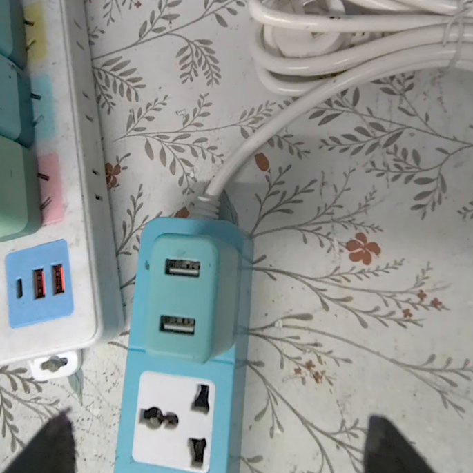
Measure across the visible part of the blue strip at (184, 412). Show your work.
True span ≈ 5.2 cm
Edges: (121, 408), (241, 417)
Span in pixels = √((241 − 121)² + (417 − 408)²) = 120 px
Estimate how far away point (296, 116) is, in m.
0.227
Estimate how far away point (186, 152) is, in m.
0.253
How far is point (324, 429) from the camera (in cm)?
21.0
